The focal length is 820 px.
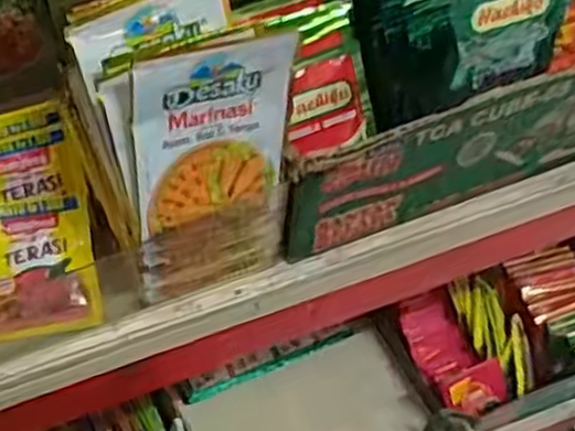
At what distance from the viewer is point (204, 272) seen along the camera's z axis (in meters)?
0.465

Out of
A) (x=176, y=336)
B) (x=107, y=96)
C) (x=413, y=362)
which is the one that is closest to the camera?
(x=107, y=96)

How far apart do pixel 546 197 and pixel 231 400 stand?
45.0 cm

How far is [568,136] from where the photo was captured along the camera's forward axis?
530mm

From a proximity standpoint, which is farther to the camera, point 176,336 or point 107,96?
point 176,336

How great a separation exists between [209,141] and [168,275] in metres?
0.086

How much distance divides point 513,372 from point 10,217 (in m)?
0.596

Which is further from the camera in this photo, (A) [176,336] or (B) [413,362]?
(B) [413,362]

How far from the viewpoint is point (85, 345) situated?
0.443 m

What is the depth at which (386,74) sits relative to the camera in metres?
0.493

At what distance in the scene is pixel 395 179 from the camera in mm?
481

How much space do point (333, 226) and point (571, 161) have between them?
171mm

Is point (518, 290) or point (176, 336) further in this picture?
point (518, 290)

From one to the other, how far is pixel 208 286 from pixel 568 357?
54.5cm

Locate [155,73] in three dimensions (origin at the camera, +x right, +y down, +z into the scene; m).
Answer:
(-0.059, -0.062, 0.364)

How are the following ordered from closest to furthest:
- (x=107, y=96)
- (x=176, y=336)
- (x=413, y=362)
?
(x=107, y=96), (x=176, y=336), (x=413, y=362)

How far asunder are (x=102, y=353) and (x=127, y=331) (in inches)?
0.75

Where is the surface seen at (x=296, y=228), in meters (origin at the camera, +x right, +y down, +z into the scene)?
(0.004, 0.008, 0.478)

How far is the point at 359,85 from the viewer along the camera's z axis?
0.502 metres

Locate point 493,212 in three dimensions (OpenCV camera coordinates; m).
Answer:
(0.131, -0.001, 0.554)

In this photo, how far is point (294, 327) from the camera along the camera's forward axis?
92.3 cm

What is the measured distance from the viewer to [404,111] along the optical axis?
49.2 centimetres

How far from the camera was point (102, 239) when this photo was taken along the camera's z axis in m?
0.480
